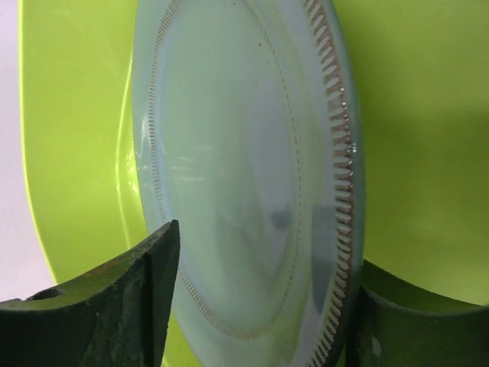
Input: Which edge of the photo, left or right, is the lime-green tub at (465, 110) farther from?
Output: Left
Input: Where should a highlight box go to cover the lime-green tub at (465, 110), left or right?
Output: Right
